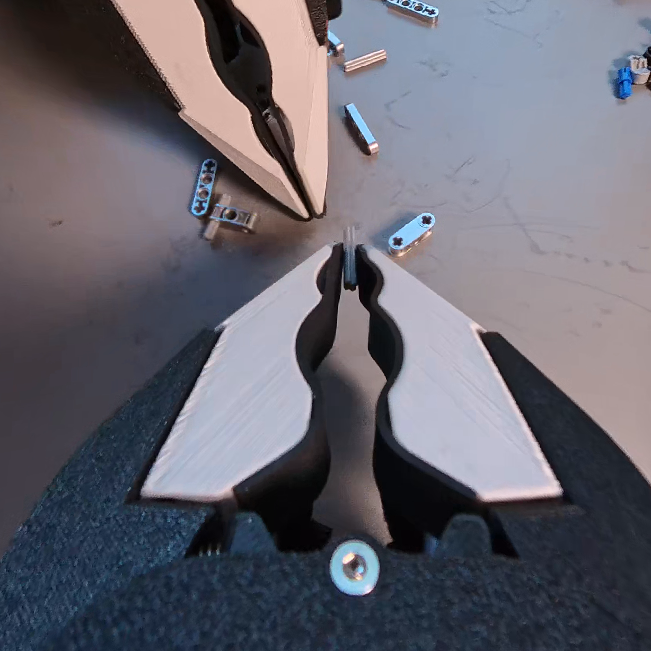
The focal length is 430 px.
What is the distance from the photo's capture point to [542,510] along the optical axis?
0.204ft

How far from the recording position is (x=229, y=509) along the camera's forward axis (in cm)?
6.6

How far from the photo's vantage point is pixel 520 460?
69 mm

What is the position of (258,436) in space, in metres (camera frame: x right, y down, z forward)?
(-0.011, 0.018, 0.075)

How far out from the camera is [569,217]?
0.18 meters

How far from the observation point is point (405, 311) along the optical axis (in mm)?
102

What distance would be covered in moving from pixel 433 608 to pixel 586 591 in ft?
0.07

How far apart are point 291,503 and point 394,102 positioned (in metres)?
0.20

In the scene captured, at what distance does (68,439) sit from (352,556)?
15.9cm

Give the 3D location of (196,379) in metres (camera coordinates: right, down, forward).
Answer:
(-0.025, 0.010, 0.087)

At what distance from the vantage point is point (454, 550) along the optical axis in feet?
0.19

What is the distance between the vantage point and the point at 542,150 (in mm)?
188

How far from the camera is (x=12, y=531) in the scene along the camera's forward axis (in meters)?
0.17

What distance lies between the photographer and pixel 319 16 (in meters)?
0.14

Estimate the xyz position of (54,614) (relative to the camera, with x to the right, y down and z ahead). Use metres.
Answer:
(-0.032, 0.034, 0.056)
